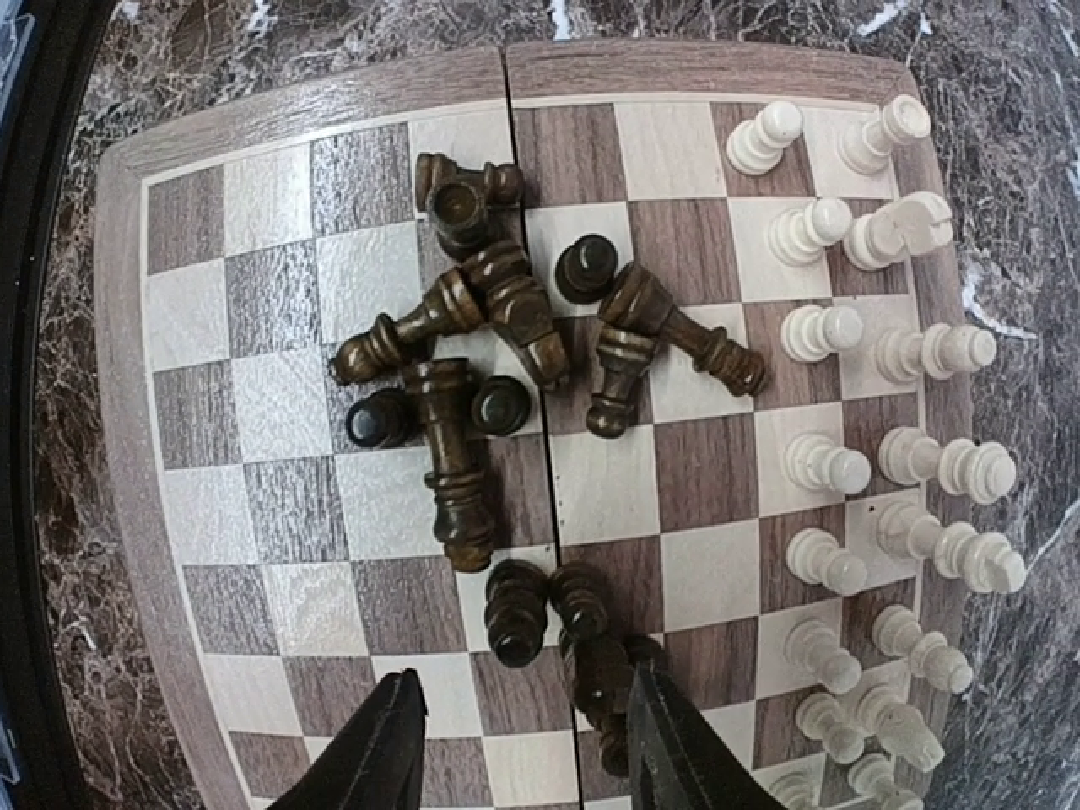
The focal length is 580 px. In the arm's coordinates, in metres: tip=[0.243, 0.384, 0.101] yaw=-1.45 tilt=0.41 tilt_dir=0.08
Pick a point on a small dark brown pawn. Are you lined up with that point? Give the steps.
Small dark brown pawn: at (500, 404)
Going straight down, the gripper lands at: (524, 641)
Gap right in the picture ~ -0.005 m
Gap up in the picture ~ 0.052 m
Picture right, in the arm's axes = (cos(yaw), sin(yaw)) = (cos(-1.45), sin(-1.45)) = (0.121, -0.993)
Picture up, in the arm's axes = (-sin(yaw), cos(yaw)) = (0.993, 0.121)
Move = gap right * picture right + gap up * picture up = -0.005 * (0.121, -0.993) + 0.052 * (0.993, 0.121) = (0.051, 0.011) m
Goal = tip + move = (0.243, 0.384) + (0.051, 0.011) = (0.294, 0.395) m
Length of the move = sqrt(0.051**2 + 0.011**2) = 0.052 m
Lined up (within 0.02 m)? 0.052 >= 0.02, so no
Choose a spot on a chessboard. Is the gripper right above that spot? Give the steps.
Chessboard: at (260, 226)
Going straight down, the gripper lands at: (524, 641)
Gap right in the picture ~ -0.076 m
Gap up in the picture ~ 0.103 m
Picture right, in the arm's axes = (cos(yaw), sin(yaw)) = (cos(-1.45), sin(-1.45)) = (0.121, -0.993)
Picture up, in the arm's axes = (-sin(yaw), cos(yaw)) = (0.993, 0.121)
Move = gap right * picture right + gap up * picture up = -0.076 * (0.121, -0.993) + 0.103 * (0.993, 0.121) = (0.093, 0.088) m
Goal = tip + move = (0.243, 0.384) + (0.093, 0.088) = (0.336, 0.472) m
Length of the move = sqrt(0.093**2 + 0.088**2) = 0.128 m
Lined up (within 0.02 m)? 0.128 >= 0.02, so no
